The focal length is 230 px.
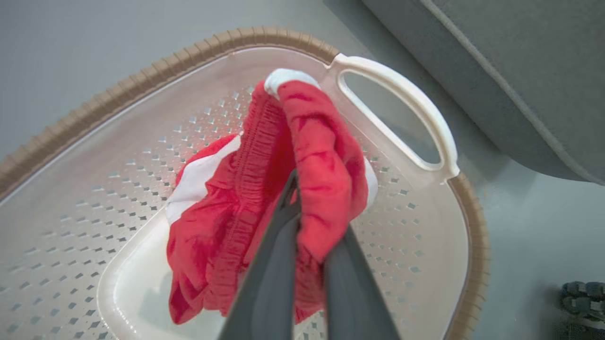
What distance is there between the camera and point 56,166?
0.115m

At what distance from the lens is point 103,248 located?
180 millimetres

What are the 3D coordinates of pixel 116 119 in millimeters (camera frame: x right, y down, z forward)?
(-105, -25, 128)

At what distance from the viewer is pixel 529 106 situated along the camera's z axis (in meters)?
0.249

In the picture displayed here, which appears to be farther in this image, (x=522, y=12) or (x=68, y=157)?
(x=522, y=12)

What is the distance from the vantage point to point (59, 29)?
0.274 metres

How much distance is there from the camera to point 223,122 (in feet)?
0.650

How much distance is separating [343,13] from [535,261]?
1.706 feet

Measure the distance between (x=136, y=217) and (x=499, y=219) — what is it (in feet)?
1.600

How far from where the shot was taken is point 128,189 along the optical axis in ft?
0.560

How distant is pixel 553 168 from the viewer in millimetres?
275

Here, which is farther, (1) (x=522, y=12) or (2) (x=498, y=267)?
(2) (x=498, y=267)

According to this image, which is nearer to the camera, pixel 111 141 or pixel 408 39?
pixel 111 141

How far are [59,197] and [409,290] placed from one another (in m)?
0.248

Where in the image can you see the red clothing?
[312, 156]

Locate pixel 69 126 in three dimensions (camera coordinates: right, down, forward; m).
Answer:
(-0.117, -0.018, 0.111)

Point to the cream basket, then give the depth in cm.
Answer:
(141, 84), 12.6 cm

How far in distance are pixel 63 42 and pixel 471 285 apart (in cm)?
49.2

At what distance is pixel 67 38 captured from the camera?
274 millimetres
